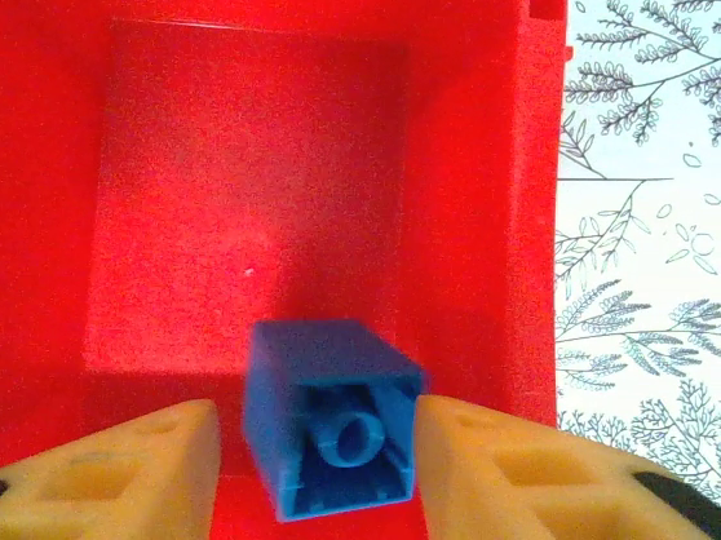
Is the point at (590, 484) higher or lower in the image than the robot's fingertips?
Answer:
Lower
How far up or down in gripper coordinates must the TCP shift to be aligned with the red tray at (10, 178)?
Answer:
Up 3.6 cm
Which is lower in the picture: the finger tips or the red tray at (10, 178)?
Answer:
The finger tips
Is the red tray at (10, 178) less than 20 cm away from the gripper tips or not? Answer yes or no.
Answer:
Yes
